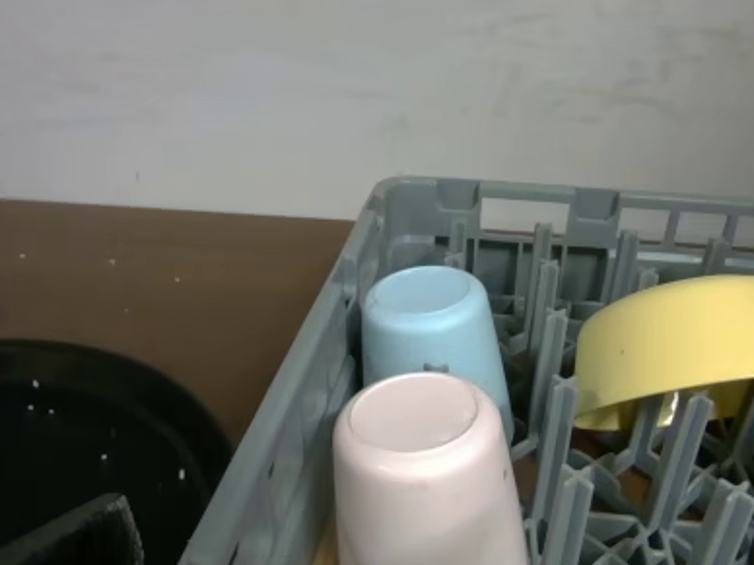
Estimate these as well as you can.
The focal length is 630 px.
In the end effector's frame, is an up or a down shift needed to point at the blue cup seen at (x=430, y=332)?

down

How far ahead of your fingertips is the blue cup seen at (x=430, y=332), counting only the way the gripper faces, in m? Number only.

0.171

